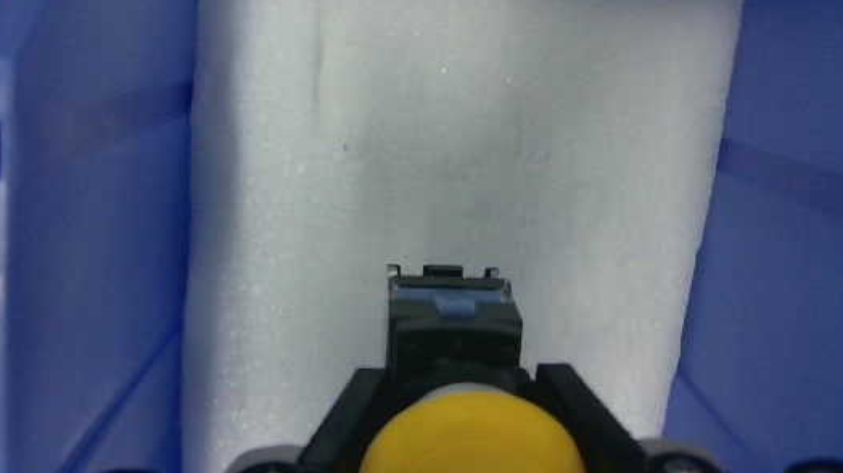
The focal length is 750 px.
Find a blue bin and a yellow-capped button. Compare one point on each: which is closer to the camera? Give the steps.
Blue bin: at (61, 121), depth ≈ 15.4 cm
Yellow-capped button: at (472, 470), depth ≈ 11.8 cm
Comparison: 11.8 < 15.4
Closer to the camera: yellow-capped button
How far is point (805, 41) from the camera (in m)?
0.202
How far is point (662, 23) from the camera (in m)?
0.235
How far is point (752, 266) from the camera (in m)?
0.217
